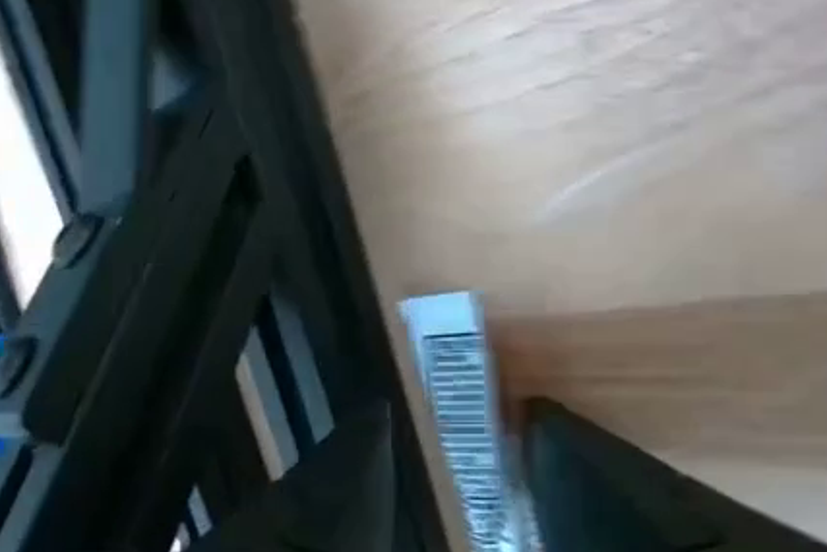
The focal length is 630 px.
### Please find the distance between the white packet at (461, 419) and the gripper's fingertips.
About 7 millimeters

